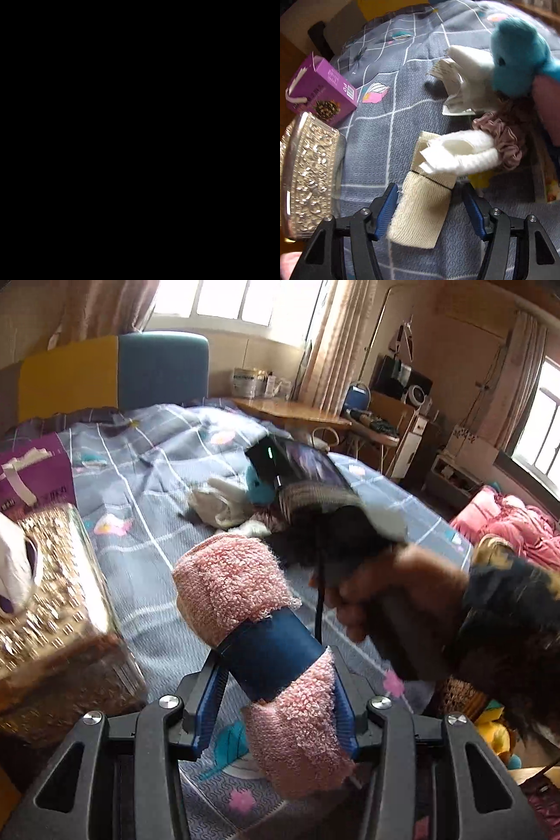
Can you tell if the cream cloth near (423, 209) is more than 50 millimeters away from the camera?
Yes

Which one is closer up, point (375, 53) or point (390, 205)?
Point (390, 205)

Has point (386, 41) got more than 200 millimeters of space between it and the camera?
Yes

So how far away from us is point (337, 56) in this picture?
491 millimeters

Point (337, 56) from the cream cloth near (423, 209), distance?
776 millimeters

